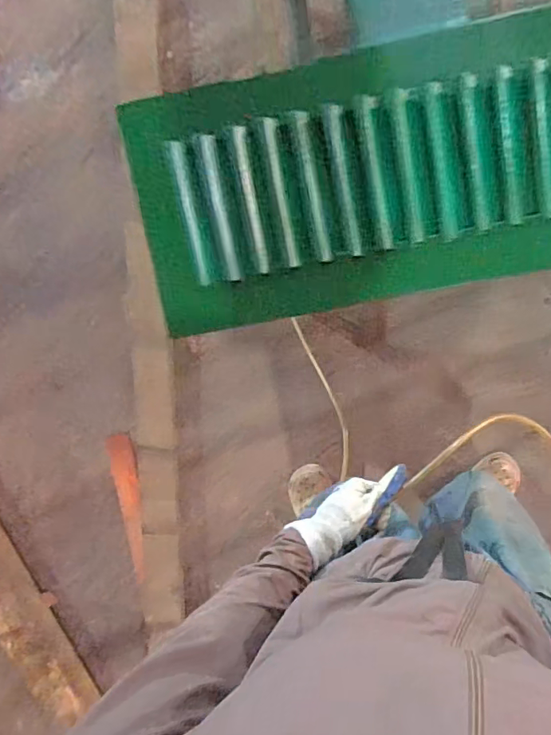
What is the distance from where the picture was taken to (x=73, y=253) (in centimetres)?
155.6

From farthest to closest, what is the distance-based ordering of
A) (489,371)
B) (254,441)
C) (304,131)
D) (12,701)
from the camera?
(12,701)
(254,441)
(489,371)
(304,131)

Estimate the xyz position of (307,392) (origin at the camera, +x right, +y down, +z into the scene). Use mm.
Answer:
(92, 80, 1346)

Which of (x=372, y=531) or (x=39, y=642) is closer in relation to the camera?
(x=372, y=531)

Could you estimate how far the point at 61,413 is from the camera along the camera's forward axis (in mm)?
1594

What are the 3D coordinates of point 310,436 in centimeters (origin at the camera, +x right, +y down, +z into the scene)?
(9.9, 19.4, 134.3)

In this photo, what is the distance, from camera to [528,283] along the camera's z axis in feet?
4.078

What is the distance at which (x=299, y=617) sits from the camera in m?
0.409

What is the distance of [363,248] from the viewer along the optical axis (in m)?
0.672

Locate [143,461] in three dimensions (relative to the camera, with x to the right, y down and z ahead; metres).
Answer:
(-0.343, 0.275, 1.460)

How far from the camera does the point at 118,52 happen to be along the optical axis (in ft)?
4.870

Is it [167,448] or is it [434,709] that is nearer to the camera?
[434,709]

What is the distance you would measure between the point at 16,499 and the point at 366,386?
1.051 meters

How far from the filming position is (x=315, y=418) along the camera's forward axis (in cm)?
133.9

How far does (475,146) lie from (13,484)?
4.904 feet

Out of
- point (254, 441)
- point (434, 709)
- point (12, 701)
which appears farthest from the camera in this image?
point (12, 701)

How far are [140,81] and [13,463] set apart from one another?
1045 mm

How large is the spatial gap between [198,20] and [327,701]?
1.653m

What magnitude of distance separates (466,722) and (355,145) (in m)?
0.632

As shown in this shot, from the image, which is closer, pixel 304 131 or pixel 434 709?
pixel 434 709

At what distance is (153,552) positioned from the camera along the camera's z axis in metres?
1.422

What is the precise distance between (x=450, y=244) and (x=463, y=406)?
0.702m

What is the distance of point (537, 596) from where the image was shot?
526 mm
